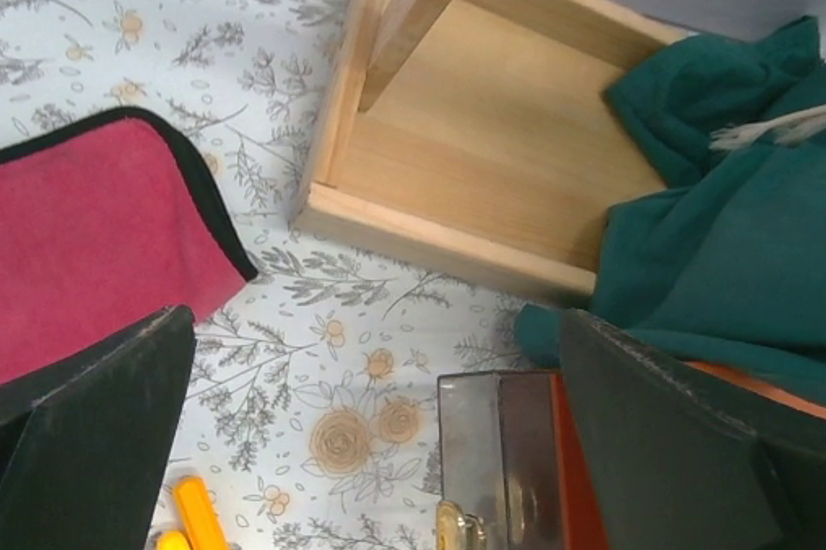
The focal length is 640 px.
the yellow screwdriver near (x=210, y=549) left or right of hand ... left
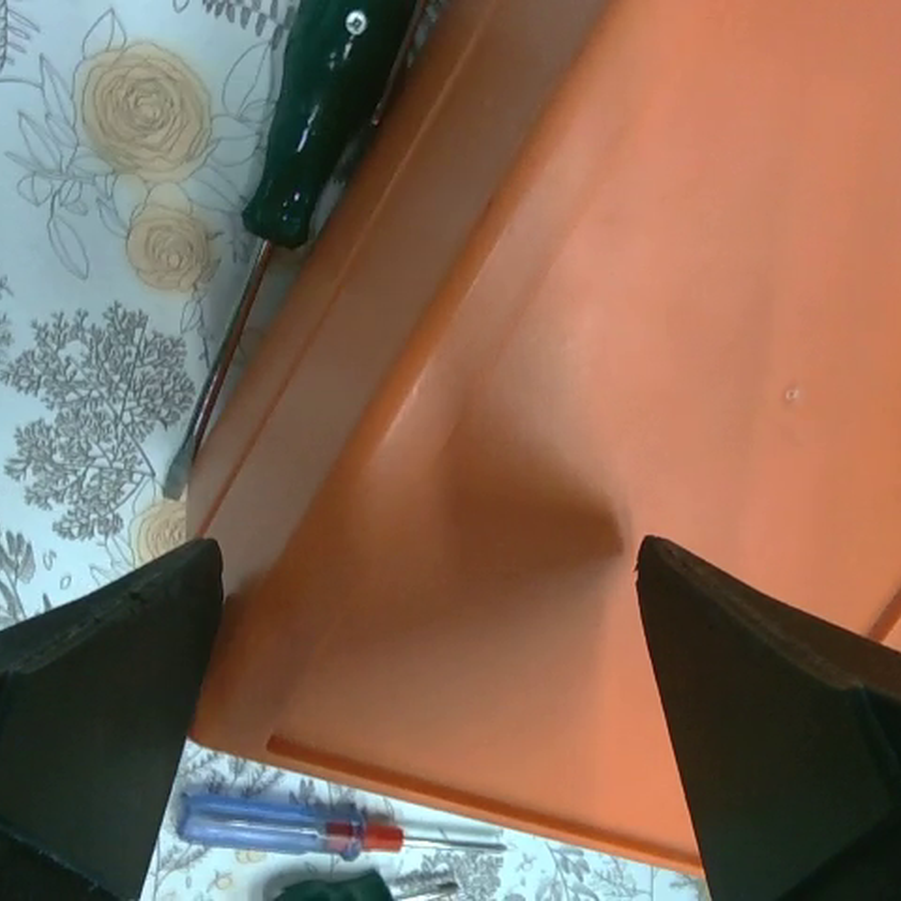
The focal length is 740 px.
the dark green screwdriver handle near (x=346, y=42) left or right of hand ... left
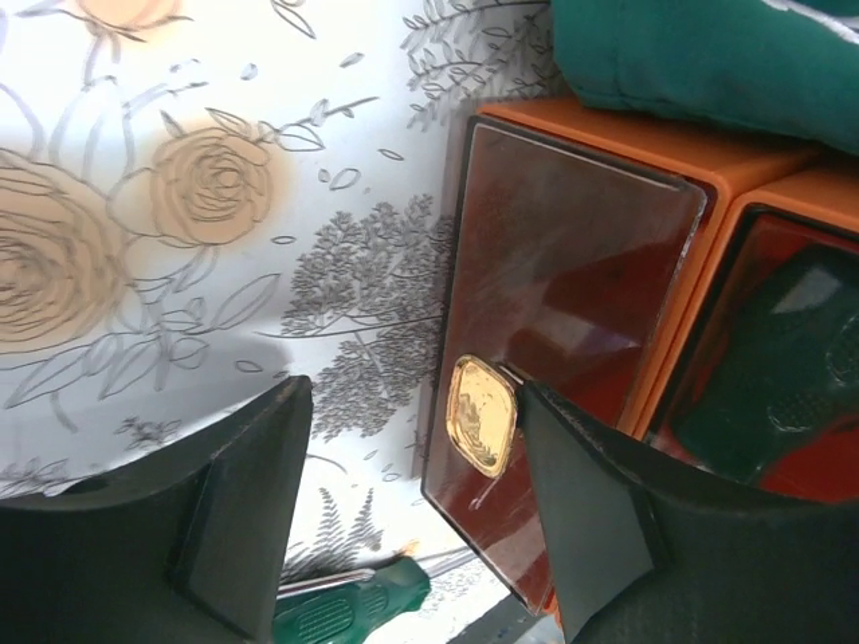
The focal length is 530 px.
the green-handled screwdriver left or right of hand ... left
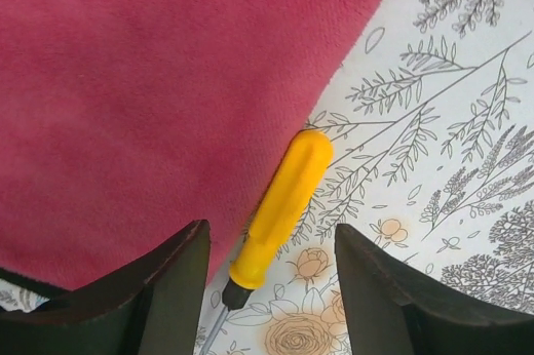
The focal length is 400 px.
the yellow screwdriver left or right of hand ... right
